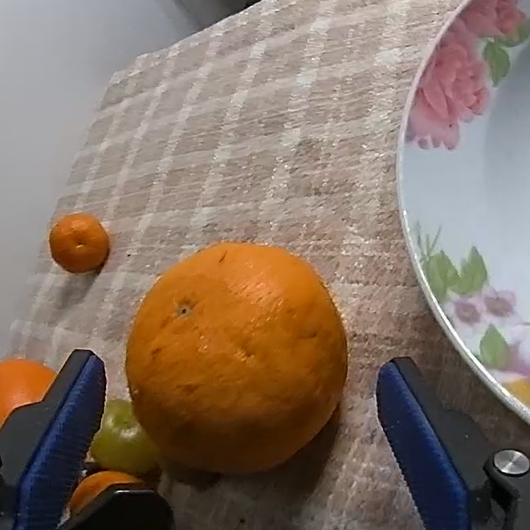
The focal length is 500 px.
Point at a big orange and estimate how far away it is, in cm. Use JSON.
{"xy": [236, 358], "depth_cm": 12.7}
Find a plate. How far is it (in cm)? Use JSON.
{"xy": [465, 145], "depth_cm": 13.9}
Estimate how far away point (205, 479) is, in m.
0.17
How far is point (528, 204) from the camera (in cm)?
12.8
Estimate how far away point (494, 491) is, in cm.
6.4
